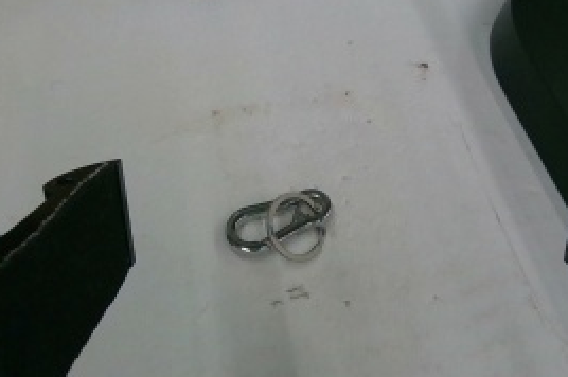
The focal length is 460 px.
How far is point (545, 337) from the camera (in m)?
0.190
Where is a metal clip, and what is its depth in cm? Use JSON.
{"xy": [312, 206], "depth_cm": 20.6}
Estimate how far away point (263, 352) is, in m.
0.182
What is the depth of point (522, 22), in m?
0.277
